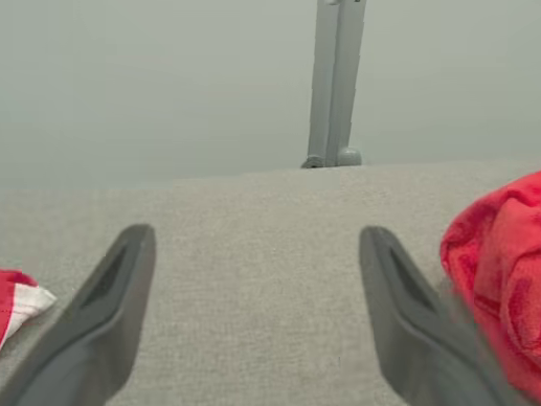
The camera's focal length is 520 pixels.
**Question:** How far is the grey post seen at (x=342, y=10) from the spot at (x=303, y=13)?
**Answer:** 2.3 inches

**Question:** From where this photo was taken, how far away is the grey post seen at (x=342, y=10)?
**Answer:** 28.7 inches

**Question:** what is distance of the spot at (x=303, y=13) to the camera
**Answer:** 28.1 inches

